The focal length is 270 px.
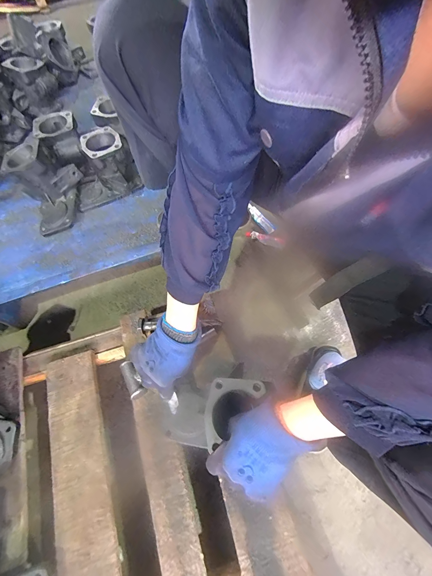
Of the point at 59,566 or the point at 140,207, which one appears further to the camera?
the point at 140,207

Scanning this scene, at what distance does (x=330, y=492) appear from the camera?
53.7cm

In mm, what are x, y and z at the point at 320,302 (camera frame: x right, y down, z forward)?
(178, 25, 452)

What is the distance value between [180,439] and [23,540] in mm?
314

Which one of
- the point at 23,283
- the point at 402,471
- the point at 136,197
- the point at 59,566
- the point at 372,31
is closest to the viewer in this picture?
the point at 372,31

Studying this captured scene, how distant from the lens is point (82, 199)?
717mm

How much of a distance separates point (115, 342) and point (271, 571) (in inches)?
18.54

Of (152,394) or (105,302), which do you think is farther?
(105,302)

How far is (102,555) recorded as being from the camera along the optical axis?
414mm

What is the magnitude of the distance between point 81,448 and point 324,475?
48.7 cm

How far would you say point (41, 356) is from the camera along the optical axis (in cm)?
58.6

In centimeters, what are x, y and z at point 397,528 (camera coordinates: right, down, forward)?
(34.5, 45.7, 50.5)

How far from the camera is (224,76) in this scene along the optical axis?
21.1 cm

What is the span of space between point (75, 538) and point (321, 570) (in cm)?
43.6

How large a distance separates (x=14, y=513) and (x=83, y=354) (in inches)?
10.75

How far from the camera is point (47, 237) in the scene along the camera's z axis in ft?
2.231

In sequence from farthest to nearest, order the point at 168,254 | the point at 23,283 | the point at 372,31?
the point at 23,283 > the point at 168,254 > the point at 372,31

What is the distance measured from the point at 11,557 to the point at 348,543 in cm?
59.3

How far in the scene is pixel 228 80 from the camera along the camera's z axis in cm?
21.2

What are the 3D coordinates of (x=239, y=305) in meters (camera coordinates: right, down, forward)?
(0.063, 0.046, 0.702)

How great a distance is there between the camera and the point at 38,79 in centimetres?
82.1

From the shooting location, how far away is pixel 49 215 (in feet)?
2.307

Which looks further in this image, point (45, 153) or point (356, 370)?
point (45, 153)
